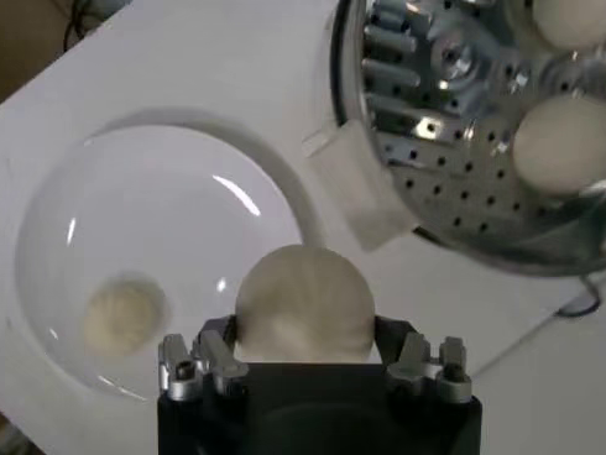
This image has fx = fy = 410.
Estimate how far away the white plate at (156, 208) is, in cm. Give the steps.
Actual size: about 31.7 cm
Edge pixels: (43, 347), (233, 147)
Apparent size = sqrt((233 - 43)^2 + (347 - 147)^2) = 276 px
Distance = focal length * actual size / apparent size = 410 * 31.7 / 276 = 47.1 cm
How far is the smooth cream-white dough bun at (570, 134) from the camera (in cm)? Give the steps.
Actual size: about 7.5 cm
Edge pixels: (555, 194), (580, 96)
Apparent size = sqrt((580 - 555)^2 + (194 - 96)^2) = 101 px
Distance = focal length * actual size / apparent size = 410 * 7.5 / 101 = 30.4 cm
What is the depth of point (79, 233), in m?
0.45
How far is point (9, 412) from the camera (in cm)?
48.9
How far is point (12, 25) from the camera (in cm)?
103.2
